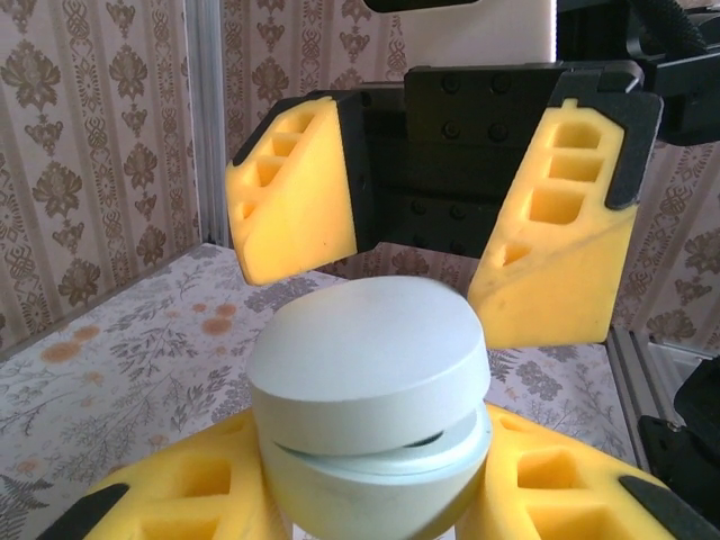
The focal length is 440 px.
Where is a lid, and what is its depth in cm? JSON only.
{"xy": [366, 366], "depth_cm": 6.3}
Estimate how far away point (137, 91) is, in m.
0.639
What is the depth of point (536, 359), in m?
0.610
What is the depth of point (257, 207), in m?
0.122
